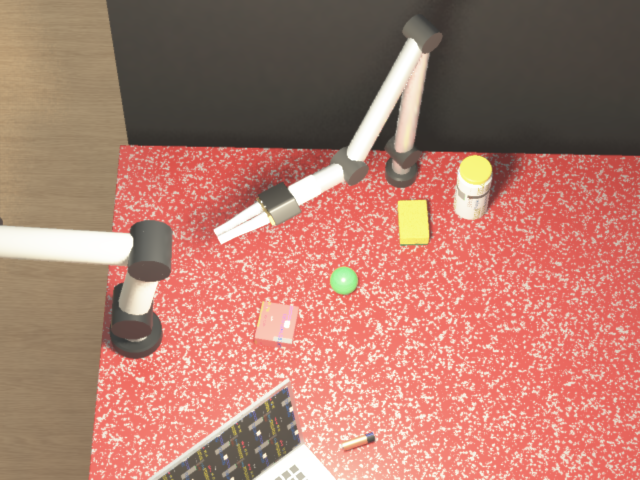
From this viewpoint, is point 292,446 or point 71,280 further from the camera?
point 71,280

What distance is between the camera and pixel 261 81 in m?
3.83

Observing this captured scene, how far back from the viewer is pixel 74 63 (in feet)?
15.95

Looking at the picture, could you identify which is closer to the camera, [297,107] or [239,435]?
[239,435]

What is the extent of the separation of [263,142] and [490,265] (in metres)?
0.67

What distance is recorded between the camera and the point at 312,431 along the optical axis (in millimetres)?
3464

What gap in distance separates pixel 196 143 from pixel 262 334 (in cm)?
66.5

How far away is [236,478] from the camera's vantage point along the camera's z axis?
335.0cm

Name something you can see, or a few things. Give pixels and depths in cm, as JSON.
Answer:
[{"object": "battery", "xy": [358, 441], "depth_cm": 343.5}, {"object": "jar", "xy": [473, 187], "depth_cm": 360.1}]

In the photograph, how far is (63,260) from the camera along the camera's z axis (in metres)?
3.31

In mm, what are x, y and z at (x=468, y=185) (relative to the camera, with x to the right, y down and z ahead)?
(300, -110, 3602)

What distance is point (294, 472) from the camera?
3.41 meters

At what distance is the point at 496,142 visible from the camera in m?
4.01

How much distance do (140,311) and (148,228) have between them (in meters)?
0.23

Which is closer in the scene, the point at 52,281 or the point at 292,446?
the point at 292,446

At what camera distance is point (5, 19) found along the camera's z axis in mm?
4936

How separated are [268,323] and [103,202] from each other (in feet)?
3.95

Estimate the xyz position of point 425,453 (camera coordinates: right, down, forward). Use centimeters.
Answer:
(20.3, 41.2, 344.1)
